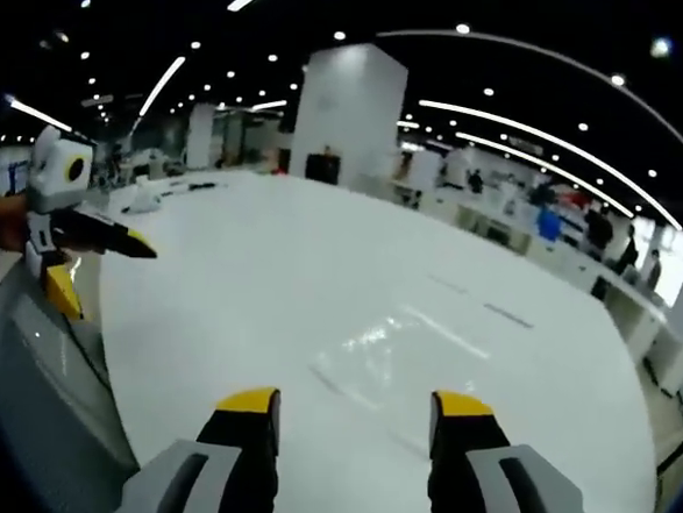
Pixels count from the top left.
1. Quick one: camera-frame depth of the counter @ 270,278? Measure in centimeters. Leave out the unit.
41.2
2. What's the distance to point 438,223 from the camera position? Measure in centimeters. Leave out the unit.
102.7
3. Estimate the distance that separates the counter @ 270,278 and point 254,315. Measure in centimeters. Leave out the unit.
10.4
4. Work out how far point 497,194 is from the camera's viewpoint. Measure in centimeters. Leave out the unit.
196.8
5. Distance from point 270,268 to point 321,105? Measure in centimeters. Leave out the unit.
290.8
